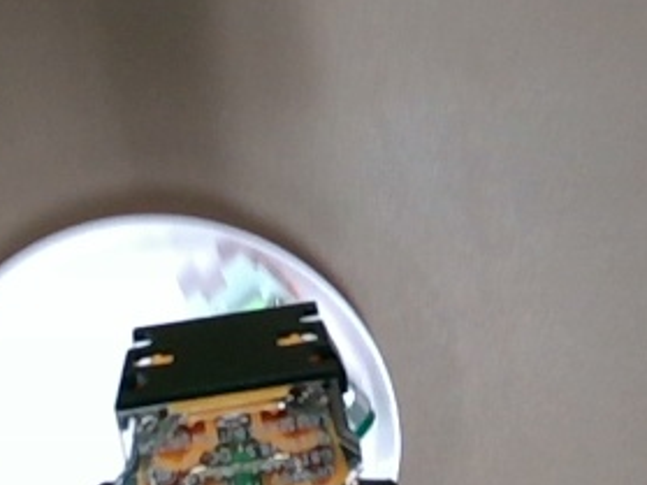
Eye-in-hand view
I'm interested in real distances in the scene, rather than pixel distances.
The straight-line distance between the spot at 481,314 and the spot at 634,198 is 74 millimetres.
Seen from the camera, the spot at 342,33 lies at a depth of 331 millimetres.
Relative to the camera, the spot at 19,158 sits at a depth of 338 millimetres.
